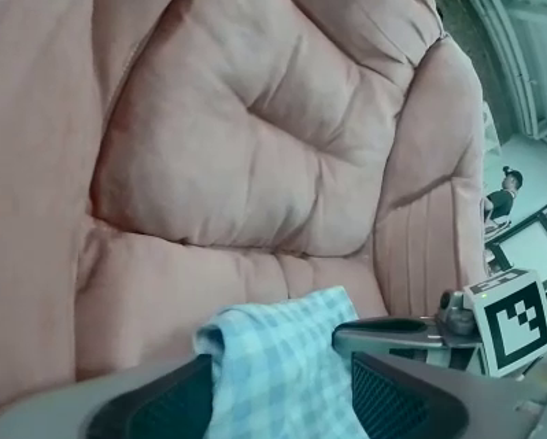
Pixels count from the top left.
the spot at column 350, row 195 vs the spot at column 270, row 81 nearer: spot at column 270, row 81
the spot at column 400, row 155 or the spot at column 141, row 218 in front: spot at column 141, row 218
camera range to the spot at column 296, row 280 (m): 0.286
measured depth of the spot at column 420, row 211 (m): 0.296
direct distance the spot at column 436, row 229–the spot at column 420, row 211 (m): 0.040
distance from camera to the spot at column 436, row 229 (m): 0.270
